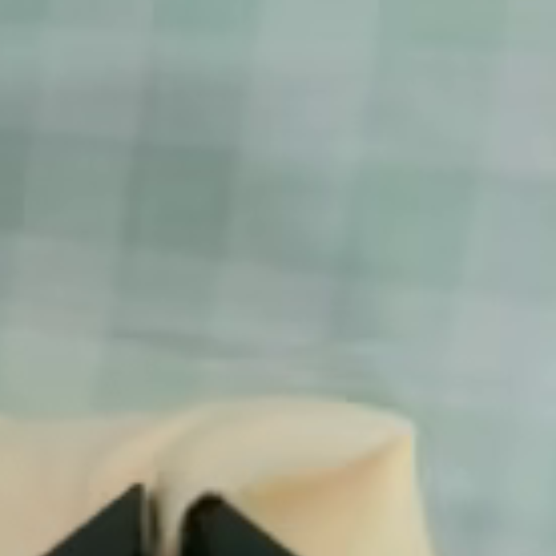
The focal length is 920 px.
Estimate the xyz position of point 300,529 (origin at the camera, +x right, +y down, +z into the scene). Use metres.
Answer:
(0.008, 0.085, 0.312)

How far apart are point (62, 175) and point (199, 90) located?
0.060 meters

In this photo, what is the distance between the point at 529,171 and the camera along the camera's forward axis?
32.0 cm

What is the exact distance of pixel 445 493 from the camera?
1.037ft

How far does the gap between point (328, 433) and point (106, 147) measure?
0.133 meters

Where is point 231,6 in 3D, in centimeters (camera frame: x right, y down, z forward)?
(-1.7, -9.8, 34.0)

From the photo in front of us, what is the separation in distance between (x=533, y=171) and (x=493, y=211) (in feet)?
0.058

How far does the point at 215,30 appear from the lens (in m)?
0.340

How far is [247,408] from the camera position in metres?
0.329

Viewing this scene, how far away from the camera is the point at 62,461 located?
33.1 cm

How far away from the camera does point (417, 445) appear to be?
0.320 meters

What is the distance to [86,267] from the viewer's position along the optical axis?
0.341m

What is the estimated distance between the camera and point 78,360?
338mm

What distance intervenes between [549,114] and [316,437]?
131mm

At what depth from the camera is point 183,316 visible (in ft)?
1.096

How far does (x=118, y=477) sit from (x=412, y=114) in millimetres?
164

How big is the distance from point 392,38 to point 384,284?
8.5cm

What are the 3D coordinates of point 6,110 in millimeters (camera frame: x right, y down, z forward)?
(-104, -65, 349)
